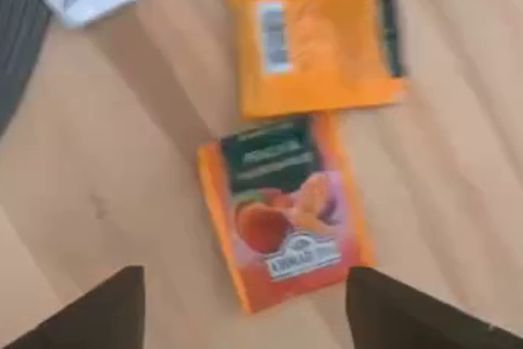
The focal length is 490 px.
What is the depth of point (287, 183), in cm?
21.2
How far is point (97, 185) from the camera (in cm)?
20.7
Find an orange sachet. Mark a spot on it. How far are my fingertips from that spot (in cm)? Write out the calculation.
Where the fingertips would meet: at (252, 287), depth ≈ 10.9 cm
Orange sachet: at (321, 62), depth ≈ 21.1 cm
Forward = object depth - fingertip depth = 21.1 - 10.9 = 10.2 cm
Right of the fingertips ≈ 4.0 cm
Down from the fingertips ≈ -7.9 cm
Straight-line distance = sqrt(forward^2 + right^2 + down^2) = sqrt(10.2^2 + 4.0^2 + (-7.9)^2) = 13.5 cm
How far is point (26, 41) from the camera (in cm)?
20.2
